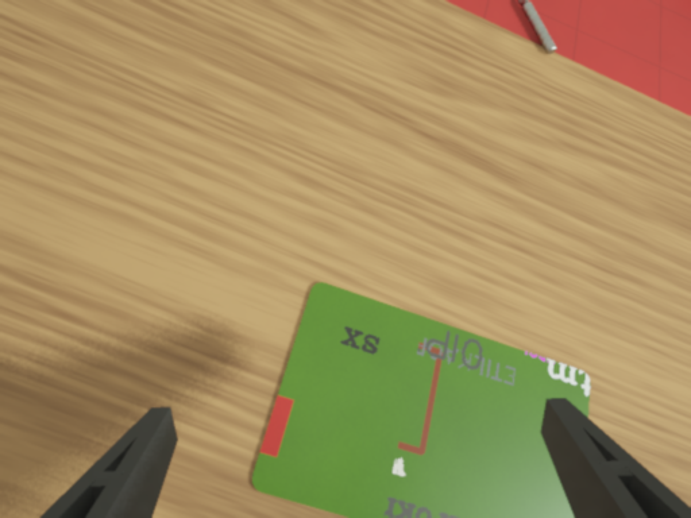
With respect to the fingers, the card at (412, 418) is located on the right.
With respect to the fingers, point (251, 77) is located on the left.
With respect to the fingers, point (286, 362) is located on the left.
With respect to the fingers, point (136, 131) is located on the left.
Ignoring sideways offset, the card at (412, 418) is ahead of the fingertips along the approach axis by 3.1 centimetres.
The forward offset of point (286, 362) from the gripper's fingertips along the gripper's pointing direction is 3.6 centimetres.
